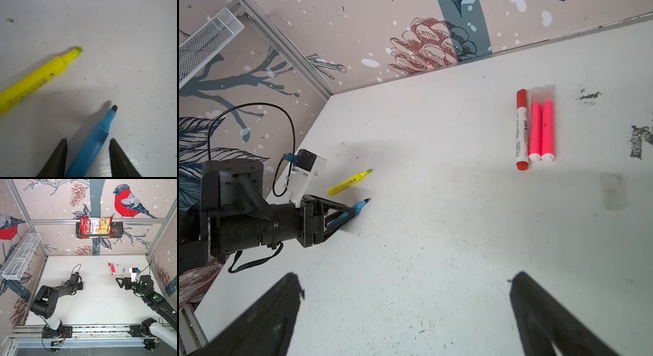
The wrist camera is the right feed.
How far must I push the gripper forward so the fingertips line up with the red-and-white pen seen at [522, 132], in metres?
0.257
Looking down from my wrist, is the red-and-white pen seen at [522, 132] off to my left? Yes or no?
No
